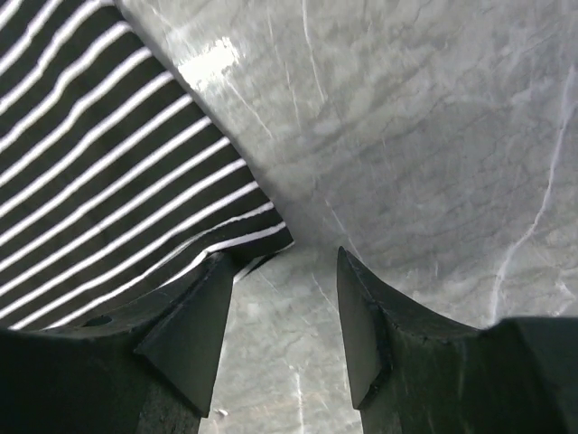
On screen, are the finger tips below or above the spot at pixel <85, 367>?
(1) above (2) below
(1)
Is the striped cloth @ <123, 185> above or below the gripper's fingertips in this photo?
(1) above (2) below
(1)
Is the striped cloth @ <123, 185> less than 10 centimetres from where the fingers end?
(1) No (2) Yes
(2)
